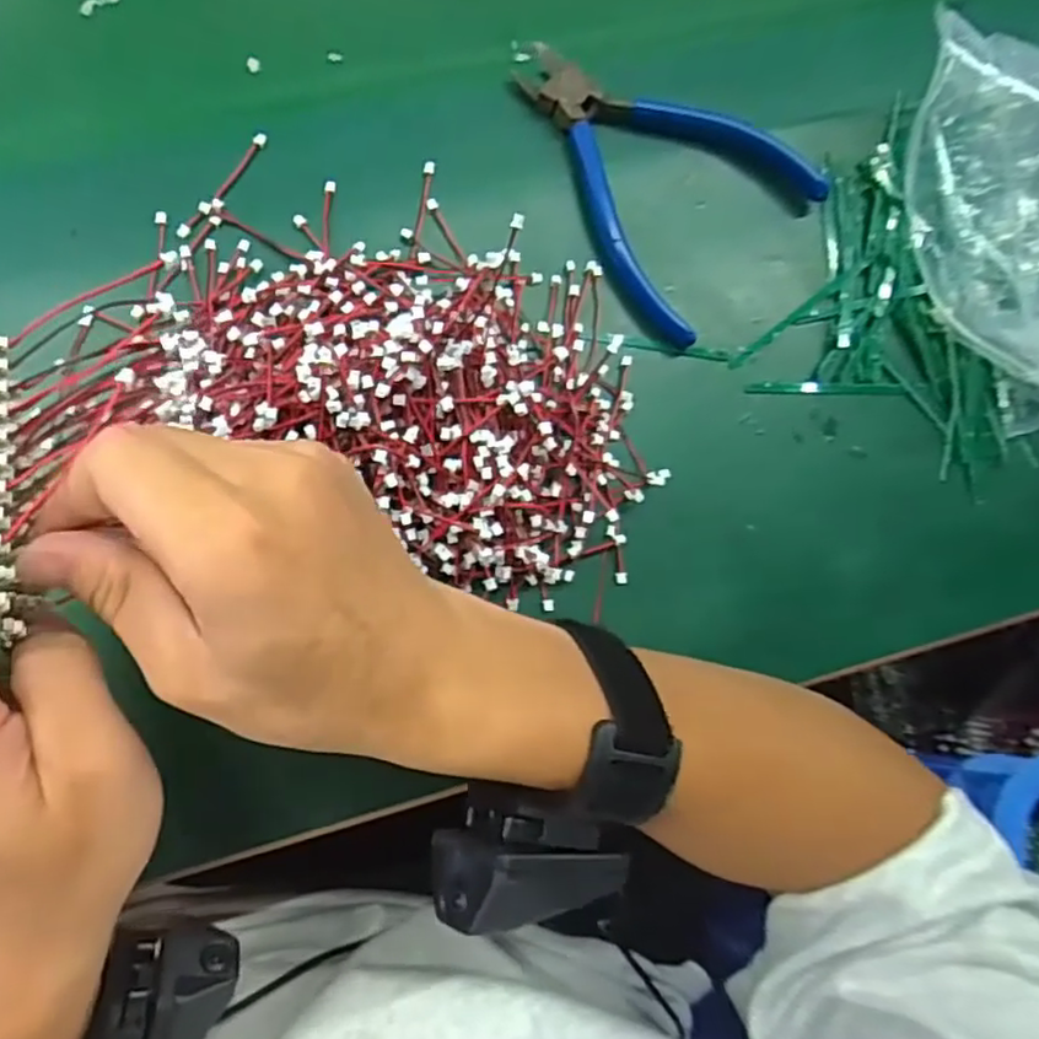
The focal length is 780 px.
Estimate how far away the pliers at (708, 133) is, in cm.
34.8
